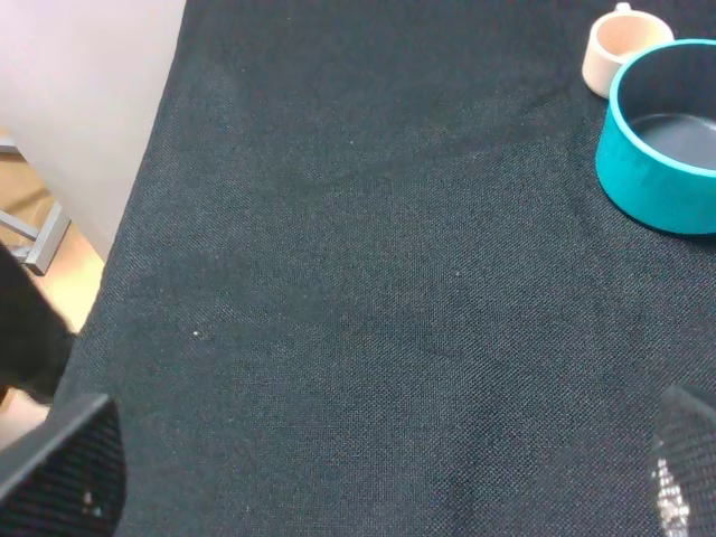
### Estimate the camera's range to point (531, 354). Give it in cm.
About 37.6 centimeters

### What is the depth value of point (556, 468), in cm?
About 34.2 centimeters

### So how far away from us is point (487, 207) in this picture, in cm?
About 43.0 centimeters

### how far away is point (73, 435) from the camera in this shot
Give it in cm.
About 9.7 centimeters

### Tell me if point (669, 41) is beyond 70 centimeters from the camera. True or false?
False

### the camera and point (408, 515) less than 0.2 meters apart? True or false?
False

